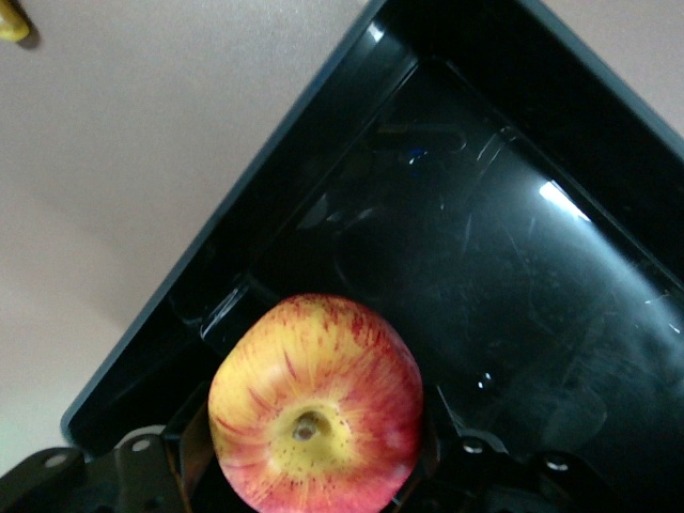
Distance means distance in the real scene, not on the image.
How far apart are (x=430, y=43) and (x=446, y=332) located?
15.3 cm

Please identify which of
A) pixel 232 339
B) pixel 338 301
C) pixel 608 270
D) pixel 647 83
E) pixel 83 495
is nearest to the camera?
pixel 83 495

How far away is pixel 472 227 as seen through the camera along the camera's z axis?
0.727 feet

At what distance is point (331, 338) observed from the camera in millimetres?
129

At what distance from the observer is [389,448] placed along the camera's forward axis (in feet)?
0.421

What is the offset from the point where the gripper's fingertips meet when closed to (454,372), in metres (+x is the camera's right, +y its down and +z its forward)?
(0.076, 0.004, 0.083)

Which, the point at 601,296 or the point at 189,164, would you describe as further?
the point at 189,164

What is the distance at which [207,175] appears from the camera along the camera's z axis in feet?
0.801

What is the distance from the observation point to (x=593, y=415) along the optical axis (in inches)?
9.42

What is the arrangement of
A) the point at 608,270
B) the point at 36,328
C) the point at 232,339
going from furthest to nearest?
the point at 36,328 > the point at 232,339 > the point at 608,270

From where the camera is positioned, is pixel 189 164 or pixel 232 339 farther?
pixel 232 339

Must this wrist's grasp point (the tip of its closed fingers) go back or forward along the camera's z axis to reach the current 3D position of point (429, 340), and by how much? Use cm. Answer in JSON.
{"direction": "forward", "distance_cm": 8.0}

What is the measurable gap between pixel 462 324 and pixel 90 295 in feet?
0.812

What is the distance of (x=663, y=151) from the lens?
11.3 centimetres

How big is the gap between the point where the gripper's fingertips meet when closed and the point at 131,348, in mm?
84

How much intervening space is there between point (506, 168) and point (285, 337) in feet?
0.485

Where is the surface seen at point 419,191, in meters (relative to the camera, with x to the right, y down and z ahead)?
(0.040, -0.037, 0.222)

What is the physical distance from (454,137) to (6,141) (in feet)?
0.908

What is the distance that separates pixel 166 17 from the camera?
22.3 cm

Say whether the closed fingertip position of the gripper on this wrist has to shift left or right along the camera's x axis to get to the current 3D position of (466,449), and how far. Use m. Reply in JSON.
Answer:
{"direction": "right", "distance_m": 0.043}

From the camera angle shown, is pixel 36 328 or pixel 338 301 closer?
pixel 338 301

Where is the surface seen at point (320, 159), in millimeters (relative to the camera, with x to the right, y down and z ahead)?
(-13, -50, 204)

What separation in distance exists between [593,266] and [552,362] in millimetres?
60

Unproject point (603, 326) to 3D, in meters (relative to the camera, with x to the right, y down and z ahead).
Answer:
(0.140, 0.036, 0.224)

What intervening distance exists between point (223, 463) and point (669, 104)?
9.58 inches

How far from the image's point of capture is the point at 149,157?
248 mm

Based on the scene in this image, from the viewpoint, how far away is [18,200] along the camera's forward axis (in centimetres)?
27.3
